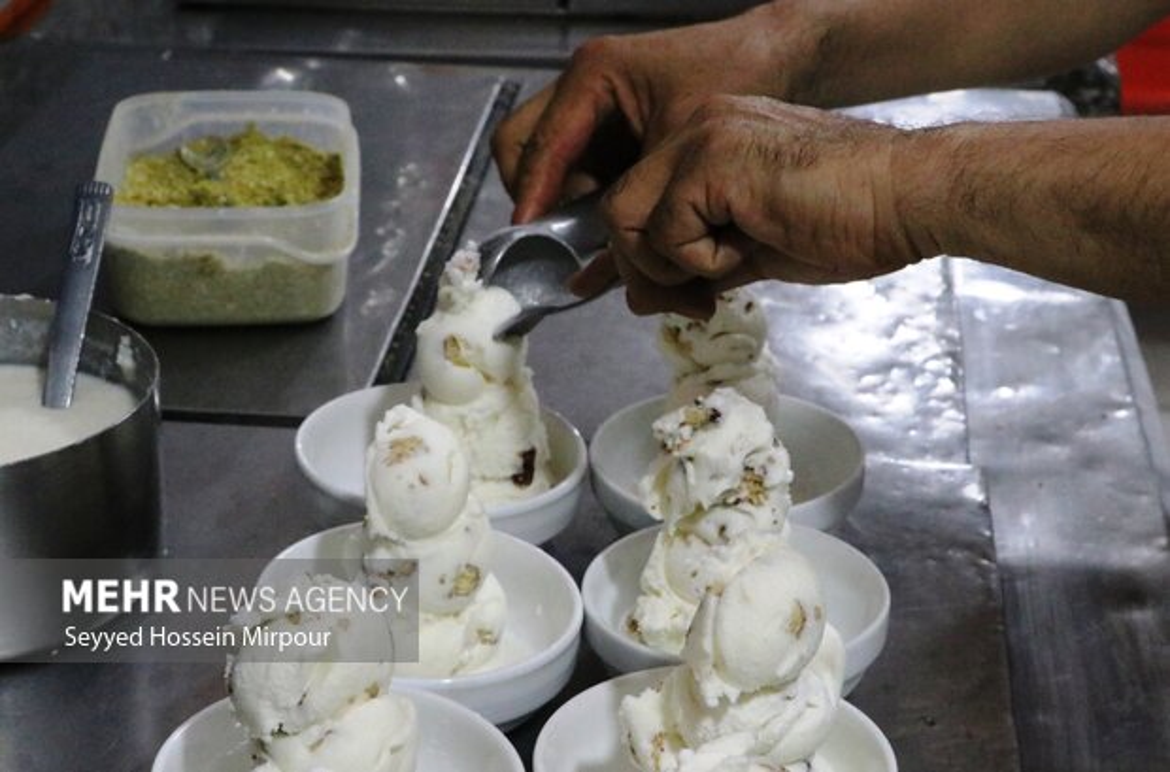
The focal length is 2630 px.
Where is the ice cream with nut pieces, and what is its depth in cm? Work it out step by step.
Pixel: (433, 540)
Endpoints: (397, 406), (468, 671)
Span in pixels = sqrt((468 - 397)**2 + (671 - 406)**2) = 274 px
Actual span ~ 10.0 cm
Distance = focal length * actual span / span in pixels = 2630 * 10.0 / 274 = 96.0 cm
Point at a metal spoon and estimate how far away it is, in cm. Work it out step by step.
Pixel: (76, 293)
Endpoints: (53, 406), (97, 182)
Span in pixels = sqrt((97 - 53)**2 + (406 - 182)**2) = 228 px
Actual span ~ 9.3 cm
Distance = focal length * actual span / span in pixels = 2630 * 9.3 / 228 = 107.3 cm
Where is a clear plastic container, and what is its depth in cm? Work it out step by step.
Pixel: (229, 236)
Endpoints: (106, 251), (359, 180)
Span in pixels = sqrt((359 - 106)**2 + (251 - 180)**2) = 263 px
Actual span ~ 12.5 cm
Distance = focal length * actual span / span in pixels = 2630 * 12.5 / 263 = 125.0 cm
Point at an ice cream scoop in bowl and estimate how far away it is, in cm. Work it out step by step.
Pixel: (521, 640)
Endpoints: (287, 550), (574, 659)
Span in pixels = sqrt((574 - 287)**2 + (659 - 550)**2) = 307 px
Actual span ~ 11.6 cm
Distance = focal length * actual span / span in pixels = 2630 * 11.6 / 307 = 99.4 cm
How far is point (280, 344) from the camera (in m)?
1.253
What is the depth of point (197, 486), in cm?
112.4
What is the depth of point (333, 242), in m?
1.253
